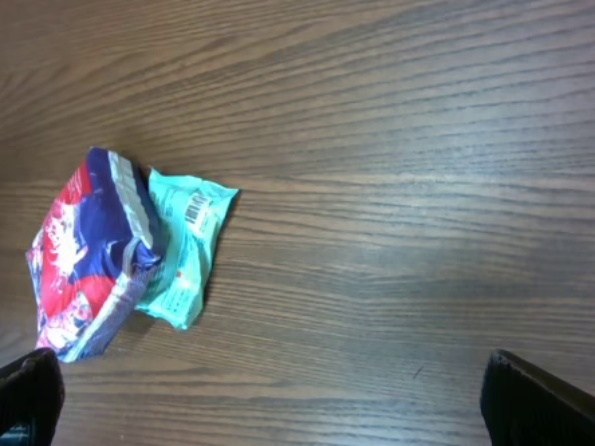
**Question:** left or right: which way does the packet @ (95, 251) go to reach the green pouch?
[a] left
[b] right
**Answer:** b

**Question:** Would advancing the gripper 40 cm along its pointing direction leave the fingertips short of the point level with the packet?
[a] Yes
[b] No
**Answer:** b

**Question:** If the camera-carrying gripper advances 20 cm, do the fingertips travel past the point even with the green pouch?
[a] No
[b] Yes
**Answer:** a

